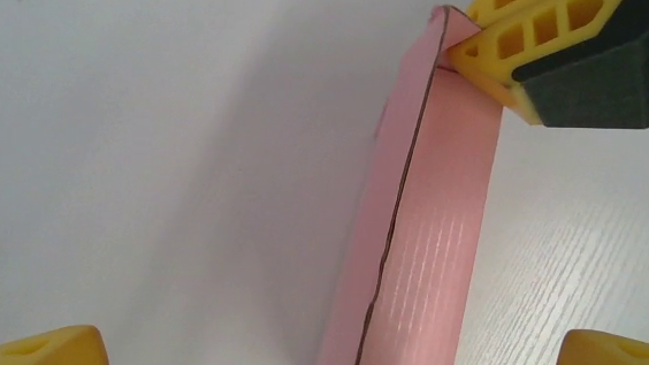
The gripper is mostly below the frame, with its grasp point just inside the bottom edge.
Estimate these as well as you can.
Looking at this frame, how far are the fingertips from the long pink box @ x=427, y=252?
about 0.073 meters
